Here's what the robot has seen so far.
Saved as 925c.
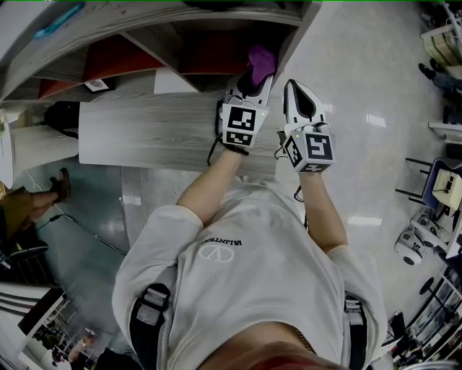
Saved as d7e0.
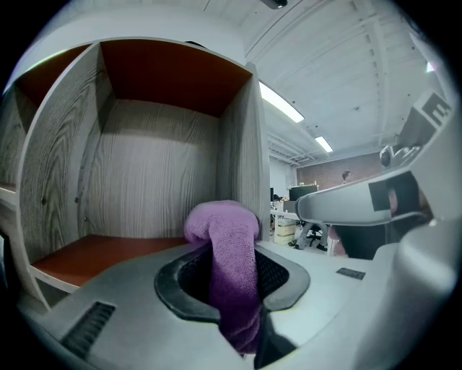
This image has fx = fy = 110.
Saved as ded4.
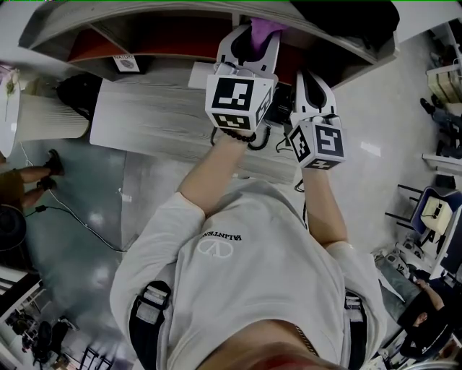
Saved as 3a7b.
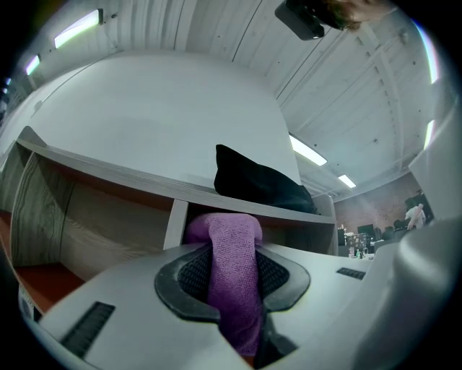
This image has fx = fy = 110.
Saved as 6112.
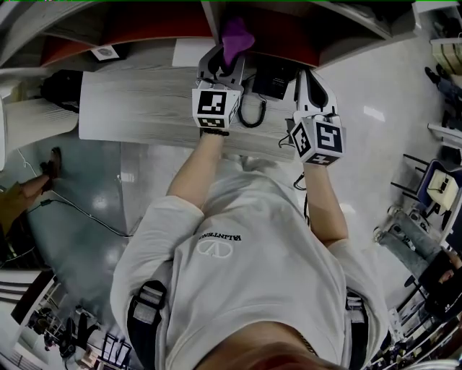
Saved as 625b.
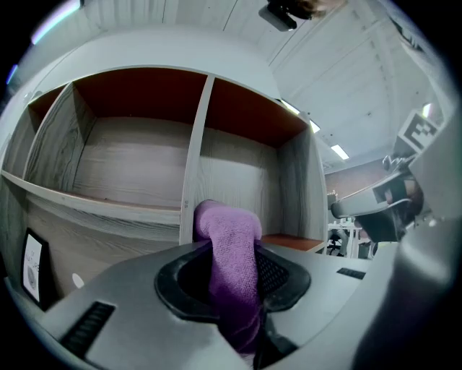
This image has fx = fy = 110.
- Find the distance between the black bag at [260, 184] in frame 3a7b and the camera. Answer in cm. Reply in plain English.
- The scene depth at the black bag at [260, 184] in frame 3a7b is 17.4 centimeters.
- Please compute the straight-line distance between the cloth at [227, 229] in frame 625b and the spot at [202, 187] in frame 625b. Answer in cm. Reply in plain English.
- As the crow flies, the cloth at [227, 229] in frame 625b to the spot at [202, 187] in frame 625b is 15.4 centimeters.
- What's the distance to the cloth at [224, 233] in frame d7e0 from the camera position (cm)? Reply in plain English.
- The camera is separated from the cloth at [224, 233] in frame d7e0 by 8.0 centimeters.
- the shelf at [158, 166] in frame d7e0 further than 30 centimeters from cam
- nope
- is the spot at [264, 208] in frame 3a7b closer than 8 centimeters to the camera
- nope
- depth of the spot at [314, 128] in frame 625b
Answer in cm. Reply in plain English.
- The scene depth at the spot at [314, 128] in frame 625b is 161.5 centimeters.
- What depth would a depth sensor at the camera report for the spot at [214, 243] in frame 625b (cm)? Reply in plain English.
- The camera sees the spot at [214, 243] in frame 625b at a depth of 8.7 centimeters.
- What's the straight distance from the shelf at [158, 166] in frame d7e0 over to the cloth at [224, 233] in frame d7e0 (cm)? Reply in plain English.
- The straight-line distance between the shelf at [158, 166] in frame d7e0 and the cloth at [224, 233] in frame d7e0 is 17.2 centimeters.
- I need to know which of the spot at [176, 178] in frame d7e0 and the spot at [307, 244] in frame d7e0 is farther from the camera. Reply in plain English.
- Measured from the camera, the farther of the spot at [176, 178] in frame d7e0 and the spot at [307, 244] in frame d7e0 is the spot at [307, 244] in frame d7e0.
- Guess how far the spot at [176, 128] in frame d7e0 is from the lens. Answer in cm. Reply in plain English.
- The camera sees the spot at [176, 128] in frame d7e0 at a depth of 19.1 centimeters.
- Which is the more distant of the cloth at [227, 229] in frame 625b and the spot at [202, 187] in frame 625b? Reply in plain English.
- Between the cloth at [227, 229] in frame 625b and the spot at [202, 187] in frame 625b, the greater distance from the camera belongs to the spot at [202, 187] in frame 625b.
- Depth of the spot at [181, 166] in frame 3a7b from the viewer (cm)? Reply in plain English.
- The z-distance from the camera to the spot at [181, 166] in frame 3a7b is 23.0 centimeters.
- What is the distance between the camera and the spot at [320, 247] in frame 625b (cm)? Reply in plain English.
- From the lens, the spot at [320, 247] in frame 625b is about 15.6 centimeters away.
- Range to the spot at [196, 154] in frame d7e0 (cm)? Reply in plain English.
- Along the camera's viewing axis, the spot at [196, 154] in frame d7e0 is 20.9 centimeters out.
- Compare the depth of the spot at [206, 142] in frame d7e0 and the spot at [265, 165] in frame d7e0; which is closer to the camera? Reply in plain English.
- Between the spot at [206, 142] in frame d7e0 and the spot at [265, 165] in frame d7e0, the lens is nearest to the spot at [265, 165] in frame d7e0.
